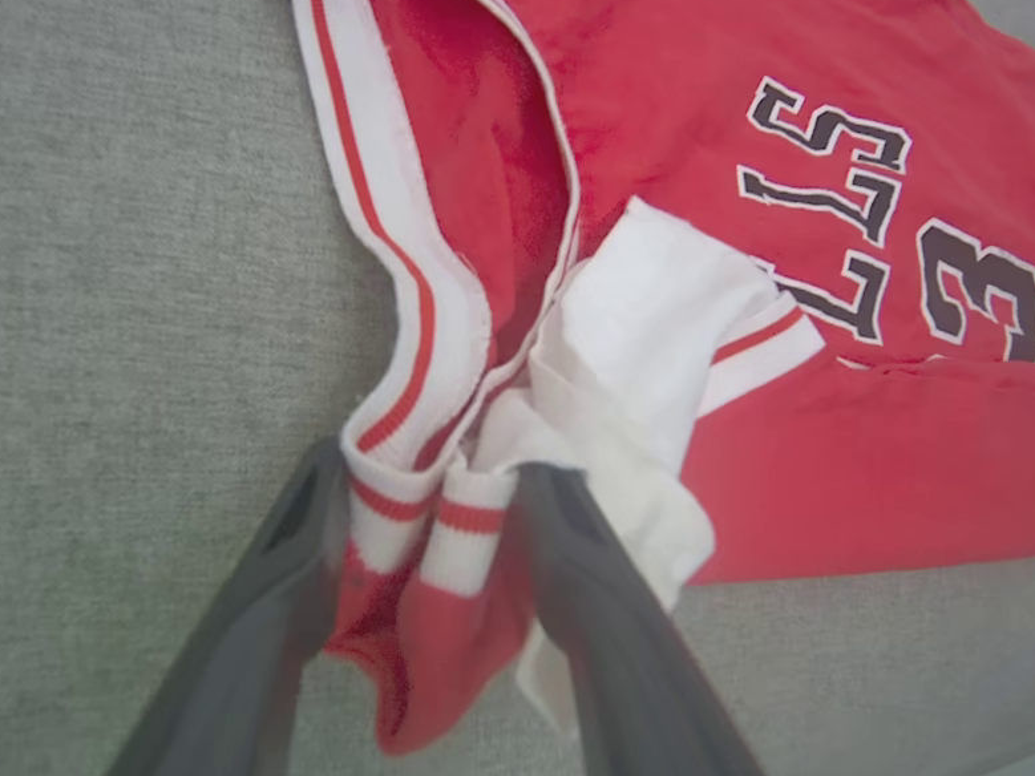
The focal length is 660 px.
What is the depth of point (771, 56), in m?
0.227
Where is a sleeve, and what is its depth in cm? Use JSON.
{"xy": [943, 461], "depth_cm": 22.3}
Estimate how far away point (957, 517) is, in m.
0.224
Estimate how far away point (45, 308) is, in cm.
12.9
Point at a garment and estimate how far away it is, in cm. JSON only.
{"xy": [962, 401], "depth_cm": 22.8}
